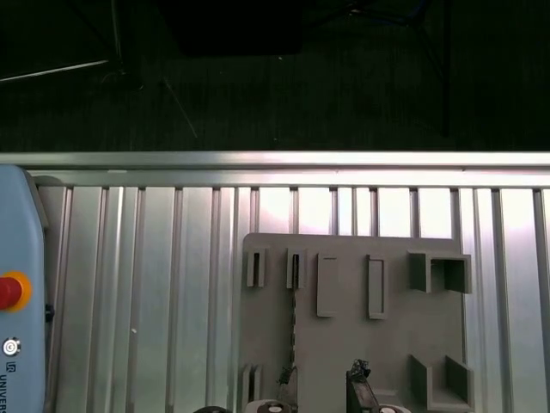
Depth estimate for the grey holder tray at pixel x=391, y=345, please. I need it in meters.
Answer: About 0.316 m.
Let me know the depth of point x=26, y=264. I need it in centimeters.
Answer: That's 31.2 cm.
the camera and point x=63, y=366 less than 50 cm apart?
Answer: yep
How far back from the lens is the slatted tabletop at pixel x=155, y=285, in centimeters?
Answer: Maybe 33.9 cm.
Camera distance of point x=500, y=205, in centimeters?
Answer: About 33.1 cm.
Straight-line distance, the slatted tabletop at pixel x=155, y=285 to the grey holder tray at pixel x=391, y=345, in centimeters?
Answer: Straight line: 23.5 cm.
